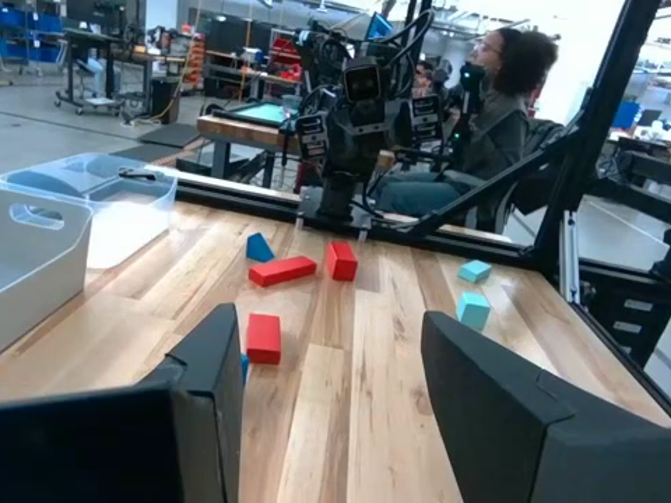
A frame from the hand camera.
Distance of point [224, 136] from camera < 700 millimetres?
A) Yes
B) No
B)
Distance of point [297, 334] from camera < 300 millimetres?
A) Yes
B) No
B)
Distance of point [306, 227] from camera < 600 millimetres?
A) Yes
B) No
B)
Distance of point [196, 46] from camera < 3000 millimetres?
A) Yes
B) No
B)
Distance of point [168, 227] from camera < 1000 millimetres?
A) Yes
B) No
A)
Distance of point [390, 222] from camera < 1000 millimetres?
A) Yes
B) No
A)
